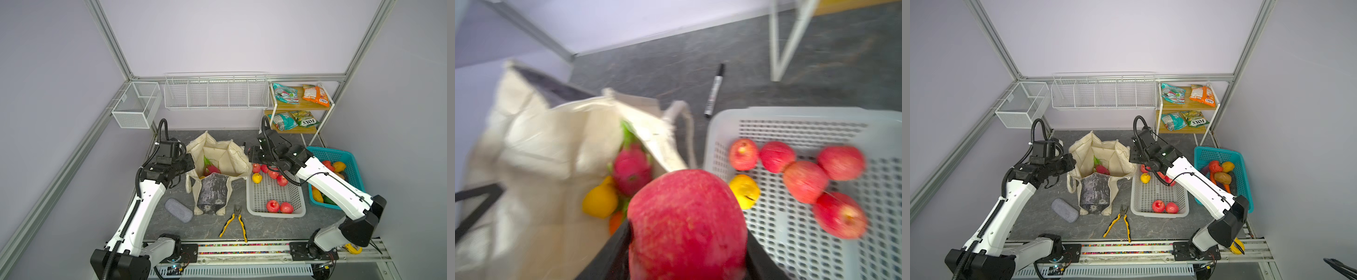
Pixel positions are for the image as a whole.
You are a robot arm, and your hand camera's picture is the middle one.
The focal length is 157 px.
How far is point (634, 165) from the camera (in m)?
0.338
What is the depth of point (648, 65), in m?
0.496
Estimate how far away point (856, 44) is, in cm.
31.9
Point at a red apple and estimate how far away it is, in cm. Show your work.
Pixel: (687, 206)
Edges: (630, 224), (745, 224)
Size in pixels = 745 − 630 = 115 px
Real size ≈ 5.6 cm
Distance = focal length × real size ÷ size in pixels = 157 × 5.6 ÷ 115 = 7.6 cm
